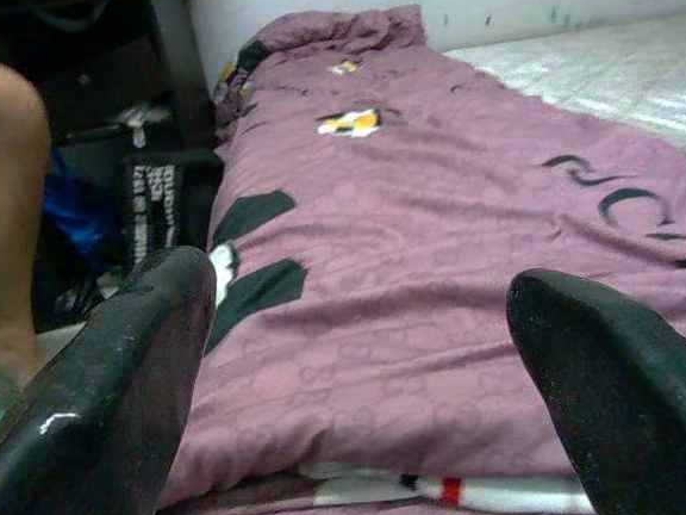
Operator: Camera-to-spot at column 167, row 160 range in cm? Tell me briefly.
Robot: The depth is 98.5 cm.
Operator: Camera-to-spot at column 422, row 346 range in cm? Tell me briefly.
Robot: The depth is 23.3 cm.
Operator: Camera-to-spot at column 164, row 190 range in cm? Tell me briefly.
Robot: The depth is 97.7 cm.
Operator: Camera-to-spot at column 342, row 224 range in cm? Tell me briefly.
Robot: The depth is 37.3 cm.
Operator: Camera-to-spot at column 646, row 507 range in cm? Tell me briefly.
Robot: The depth is 6.5 cm.
